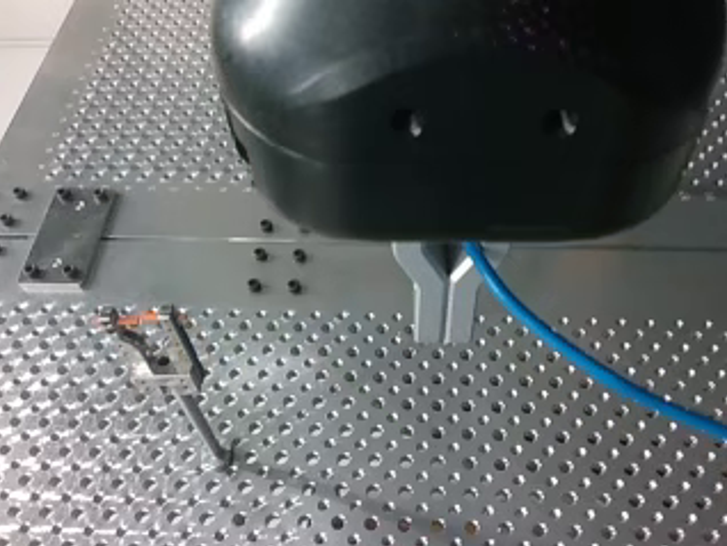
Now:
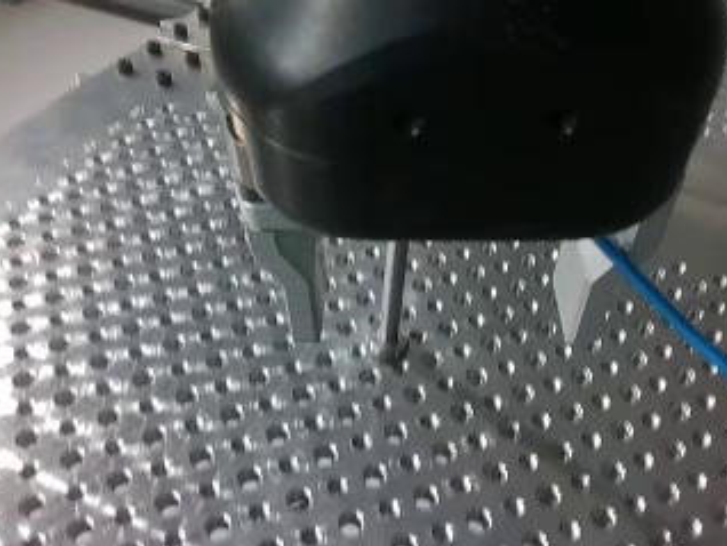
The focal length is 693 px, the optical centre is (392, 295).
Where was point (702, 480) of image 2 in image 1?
[423, 479]
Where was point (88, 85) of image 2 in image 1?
out of view
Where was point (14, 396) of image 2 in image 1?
out of view
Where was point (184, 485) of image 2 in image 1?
out of view
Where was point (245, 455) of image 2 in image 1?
out of view
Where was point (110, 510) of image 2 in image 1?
out of view
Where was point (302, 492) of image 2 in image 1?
out of view
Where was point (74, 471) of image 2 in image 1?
out of view
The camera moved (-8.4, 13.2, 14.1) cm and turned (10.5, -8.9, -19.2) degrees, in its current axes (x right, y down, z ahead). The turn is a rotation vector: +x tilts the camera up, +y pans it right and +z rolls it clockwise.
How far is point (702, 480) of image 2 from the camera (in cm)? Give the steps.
Same point in image 1: (423, 479)
Lens distortion: small
Without the rotation = (423, 479) rotated by (-10.5, 8.9, 19.2) degrees = (446, 643)
Parallax in x = 446 - 702 = -256 px
Pixels from centre = 446 - 392 = 54 px
Depth = (focal length · move right - pixels from centre · move ahead) / parallax = (693 · (-8.4) - 54 · 14.1) / (-256) = (-5821.2 - 761.4) / (-256) = -6582.6 / (-256) = 25.7 cm
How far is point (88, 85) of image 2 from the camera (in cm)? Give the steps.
Same point in image 1: out of view, so can't triangulate
Depth by eye ≈ 42.6 cm
